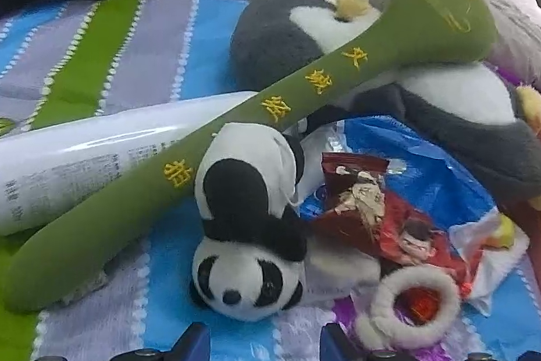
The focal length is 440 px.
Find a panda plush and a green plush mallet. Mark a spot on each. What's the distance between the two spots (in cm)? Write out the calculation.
Panda plush: at (248, 264), depth ≈ 21.9 cm
Green plush mallet: at (435, 20), depth ≈ 30.4 cm
Offset across the image ≈ 23.8 cm
Depth offset = 30.4 - 21.9 = 8.5 cm
Total distance = √(offset across the image² + depth offset²) = √(23.8² + 8.5²) = 25.3 cm
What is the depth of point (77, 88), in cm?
32.1
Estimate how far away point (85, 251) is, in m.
0.225
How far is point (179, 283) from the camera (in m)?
0.256
